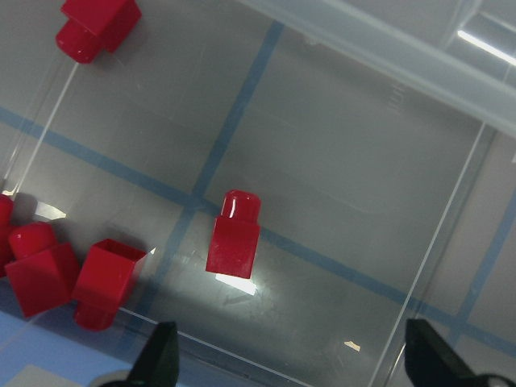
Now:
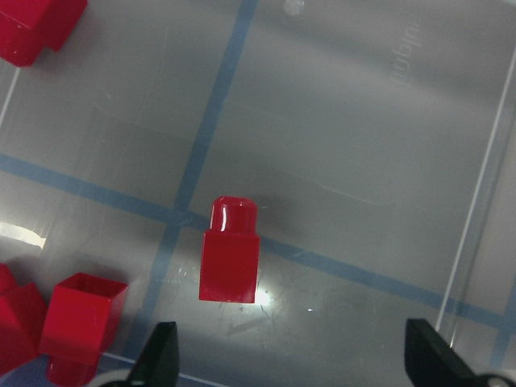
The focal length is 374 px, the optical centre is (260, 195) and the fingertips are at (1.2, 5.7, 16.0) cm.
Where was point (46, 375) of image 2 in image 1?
[73, 316]
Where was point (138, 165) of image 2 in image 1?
[166, 155]
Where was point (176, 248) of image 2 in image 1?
[189, 228]
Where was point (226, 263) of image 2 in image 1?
[231, 244]
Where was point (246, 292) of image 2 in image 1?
[244, 269]
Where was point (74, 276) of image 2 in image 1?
[104, 240]
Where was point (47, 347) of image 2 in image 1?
[79, 294]
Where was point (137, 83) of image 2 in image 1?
[174, 86]
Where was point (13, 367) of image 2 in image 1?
[48, 307]
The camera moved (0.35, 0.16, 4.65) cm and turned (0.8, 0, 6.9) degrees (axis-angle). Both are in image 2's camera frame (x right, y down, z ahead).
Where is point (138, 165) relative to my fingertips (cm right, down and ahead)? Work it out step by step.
Same point in image 1: (166, 155)
Lens distortion: small
With the camera's turn undone = (166, 155) rotated by (-0.8, 0, -6.9) degrees = (162, 172)
Parallax in x = 162 - 138 = 24 px
Pixels from centre = 162 - 260 = -98 px
Depth = (focal length * move right - pixels from centre * move ahead) / parallax = (374 * 0.35 - (-98) * 4.65) / 24 = (130.9 - (-455.7)) / 24 = 586.6 / 24 = 24.4 cm
Right of the camera = (x - centre x) * depth / focal length = (138 - 260) * 24.4 / 374 = -8.0 cm
Down from the camera = (y - centre y) * depth / focal length = (165 - 195) * 24.4 / 374 = -2.0 cm
From the fingertips = (right, down, depth) - fingertips = (-8.0, -2.0, 24.4) - (1.2, 5.7, 16.0) = (-9.2, -7.7, 8.4) cm
Between the fingers? no
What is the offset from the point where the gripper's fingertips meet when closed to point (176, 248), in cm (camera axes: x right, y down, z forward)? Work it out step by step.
Same point in image 1: (189, 228)
Lens distortion: small
With the camera's turn undone = (189, 228) rotated by (-0.8, 0, -6.9) degrees = (194, 242)
Parallax in x = 194 - 176 = 18 px
Pixels from centre = 194 - 260 = -66 px
Depth = (focal length * move right - pixels from centre * move ahead) / parallax = (374 * 0.35 - (-66) * 4.65) / 18 = (130.9 - (-306.9)) / 18 = 437.8 / 18 = 24.3 cm
Right of the camera = (x - centre x) * depth / focal length = (176 - 260) * 24.3 / 374 = -5.5 cm
Down from the camera = (y - centre y) * depth / focal length = (248 - 195) * 24.3 / 374 = 3.4 cm
From the fingertips = (right, down, depth) - fingertips = (-5.5, 3.4, 24.3) - (1.2, 5.7, 16.0) = (-6.7, -2.3, 8.3) cm
Between the fingers? no
